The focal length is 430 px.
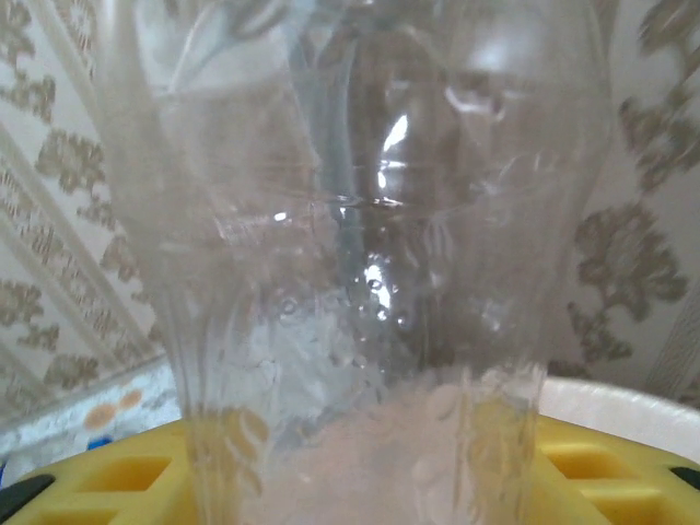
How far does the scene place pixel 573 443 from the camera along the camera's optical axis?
7.1 cm

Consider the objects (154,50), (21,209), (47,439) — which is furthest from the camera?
(47,439)

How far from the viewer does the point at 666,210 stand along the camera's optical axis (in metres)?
0.200

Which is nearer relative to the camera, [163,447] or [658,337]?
[163,447]

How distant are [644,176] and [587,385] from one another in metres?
0.106

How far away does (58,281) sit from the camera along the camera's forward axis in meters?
0.516

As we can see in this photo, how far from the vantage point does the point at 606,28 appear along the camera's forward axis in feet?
0.632

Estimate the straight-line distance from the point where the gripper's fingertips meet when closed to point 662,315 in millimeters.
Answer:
207

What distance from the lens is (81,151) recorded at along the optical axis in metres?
0.455

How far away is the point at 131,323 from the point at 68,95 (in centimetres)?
30.3

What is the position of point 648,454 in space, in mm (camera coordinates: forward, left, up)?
(66, -46, -30)

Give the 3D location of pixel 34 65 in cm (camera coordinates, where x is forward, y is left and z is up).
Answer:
(40.1, 30.3, 18.7)

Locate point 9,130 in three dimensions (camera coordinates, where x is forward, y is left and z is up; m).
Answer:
(0.419, 0.341, 0.130)

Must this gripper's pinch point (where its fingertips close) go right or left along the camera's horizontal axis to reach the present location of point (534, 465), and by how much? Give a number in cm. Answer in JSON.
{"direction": "right", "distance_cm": 2.6}

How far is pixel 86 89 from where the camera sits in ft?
1.406

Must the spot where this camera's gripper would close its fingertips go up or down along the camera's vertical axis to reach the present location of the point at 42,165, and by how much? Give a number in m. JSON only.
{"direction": "up", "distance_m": 0.138}

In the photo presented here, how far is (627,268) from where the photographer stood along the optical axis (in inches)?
9.09

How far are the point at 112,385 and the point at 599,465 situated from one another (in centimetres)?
65.8

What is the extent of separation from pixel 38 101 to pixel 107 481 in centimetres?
48.4

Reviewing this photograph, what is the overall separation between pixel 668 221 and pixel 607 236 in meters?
0.036

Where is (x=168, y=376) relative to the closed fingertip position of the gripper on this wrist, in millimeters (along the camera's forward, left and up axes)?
(495, 257, -123)

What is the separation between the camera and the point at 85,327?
22.17 inches

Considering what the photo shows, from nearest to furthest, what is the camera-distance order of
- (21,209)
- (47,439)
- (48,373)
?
(21,209) → (47,439) → (48,373)

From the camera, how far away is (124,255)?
53.6cm

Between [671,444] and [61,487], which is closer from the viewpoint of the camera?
[61,487]
